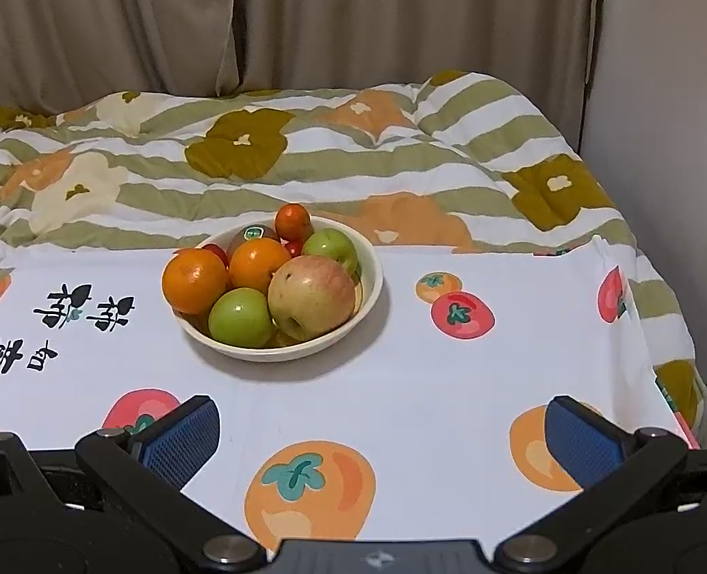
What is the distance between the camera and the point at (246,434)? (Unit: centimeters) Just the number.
37.6

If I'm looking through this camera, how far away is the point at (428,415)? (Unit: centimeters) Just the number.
38.5

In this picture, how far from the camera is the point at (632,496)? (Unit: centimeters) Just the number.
6.5

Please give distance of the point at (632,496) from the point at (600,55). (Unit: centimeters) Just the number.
150.4

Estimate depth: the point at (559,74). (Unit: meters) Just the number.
1.349

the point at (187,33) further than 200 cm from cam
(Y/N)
N

